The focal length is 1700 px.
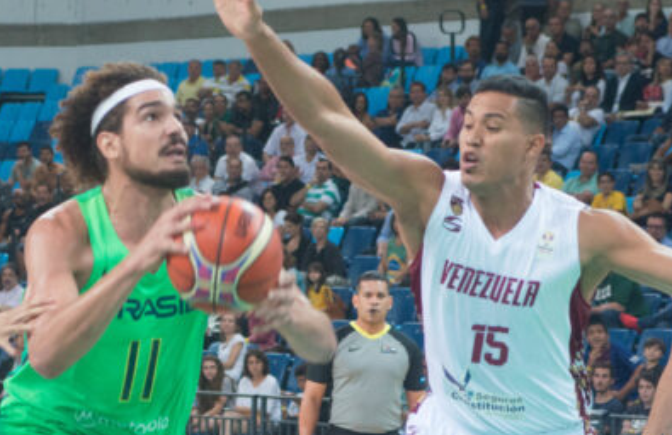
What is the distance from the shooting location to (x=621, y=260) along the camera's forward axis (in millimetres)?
5460

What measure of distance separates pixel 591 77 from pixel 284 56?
1468 centimetres

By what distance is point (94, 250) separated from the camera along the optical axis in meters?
5.12

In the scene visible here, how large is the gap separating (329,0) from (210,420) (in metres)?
12.1

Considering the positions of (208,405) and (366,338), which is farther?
(208,405)

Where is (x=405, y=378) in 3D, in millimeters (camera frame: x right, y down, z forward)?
(437, 1007, 10643)

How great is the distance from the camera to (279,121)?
2179cm

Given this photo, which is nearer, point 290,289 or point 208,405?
point 290,289

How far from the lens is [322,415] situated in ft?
49.4

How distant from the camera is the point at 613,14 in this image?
67.7 feet

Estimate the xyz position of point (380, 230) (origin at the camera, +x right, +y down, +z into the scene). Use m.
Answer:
(0.49, 0.14, 18.97)

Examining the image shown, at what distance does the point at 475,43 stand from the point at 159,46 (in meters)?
8.53

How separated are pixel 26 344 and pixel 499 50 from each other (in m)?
16.3

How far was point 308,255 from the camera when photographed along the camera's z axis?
17.2 m

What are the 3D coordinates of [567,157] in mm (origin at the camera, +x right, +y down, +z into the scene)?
(2507, -651, 18641)

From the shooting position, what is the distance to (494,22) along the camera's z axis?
22.0 meters

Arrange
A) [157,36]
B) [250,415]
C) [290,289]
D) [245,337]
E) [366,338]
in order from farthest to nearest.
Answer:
1. [157,36]
2. [245,337]
3. [250,415]
4. [366,338]
5. [290,289]

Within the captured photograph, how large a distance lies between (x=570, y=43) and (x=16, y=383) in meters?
16.3

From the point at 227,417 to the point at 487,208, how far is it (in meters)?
10.3

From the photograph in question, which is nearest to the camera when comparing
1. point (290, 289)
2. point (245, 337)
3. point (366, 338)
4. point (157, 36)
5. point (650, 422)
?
point (290, 289)

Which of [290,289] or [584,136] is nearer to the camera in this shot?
[290,289]

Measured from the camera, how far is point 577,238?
18.0 ft

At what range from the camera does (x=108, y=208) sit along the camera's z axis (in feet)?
17.4
